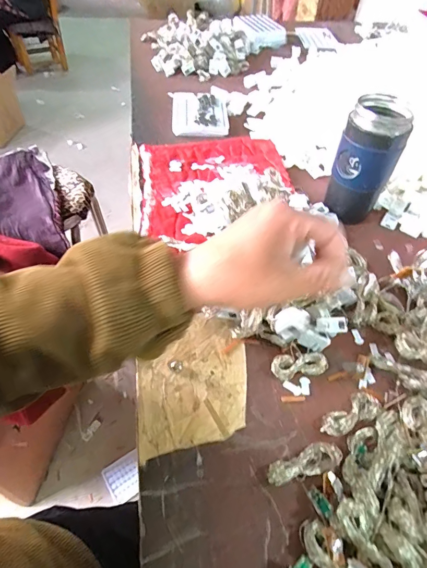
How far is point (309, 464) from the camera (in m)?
0.295
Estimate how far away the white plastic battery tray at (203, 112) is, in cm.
67.9
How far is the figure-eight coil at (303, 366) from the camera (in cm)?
36.2
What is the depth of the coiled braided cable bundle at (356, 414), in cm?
33.3
